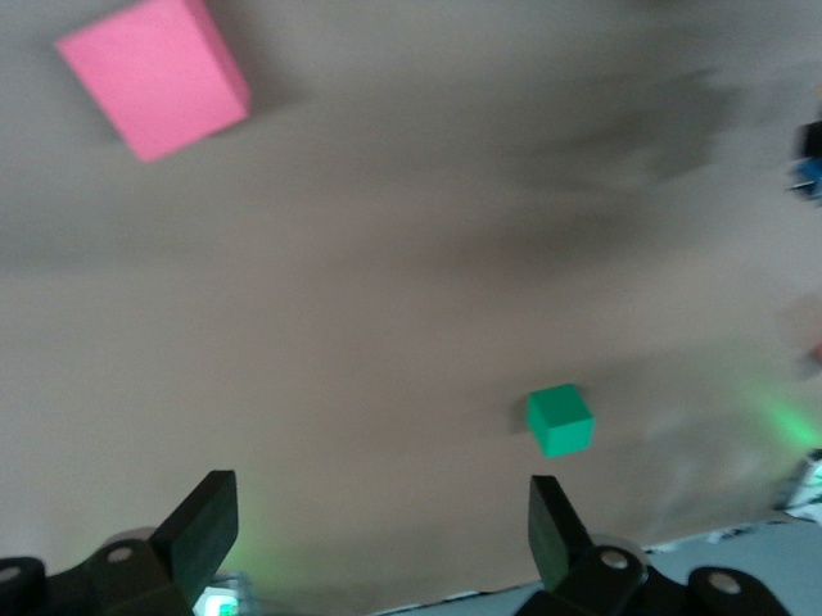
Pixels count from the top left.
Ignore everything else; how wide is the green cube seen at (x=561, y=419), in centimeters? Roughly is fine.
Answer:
about 7 cm
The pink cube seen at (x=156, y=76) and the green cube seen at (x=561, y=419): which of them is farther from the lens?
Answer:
the green cube
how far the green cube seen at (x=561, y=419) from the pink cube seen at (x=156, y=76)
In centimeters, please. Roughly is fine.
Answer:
about 44 cm
